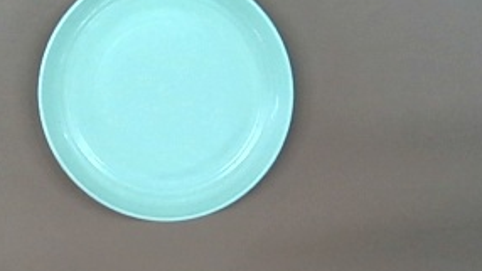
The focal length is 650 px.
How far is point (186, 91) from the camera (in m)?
0.529
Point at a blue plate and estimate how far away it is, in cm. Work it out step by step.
Location: (166, 73)
Edge pixels: (39, 93), (292, 93)
Span in the image = 292 - 39 = 253 px
Physical span ≈ 19.8 cm
Distance = focal length · physical span / span in the image = 650 · 19.8 / 253 = 50.9 cm
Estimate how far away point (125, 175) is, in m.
0.547
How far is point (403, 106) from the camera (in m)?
0.536
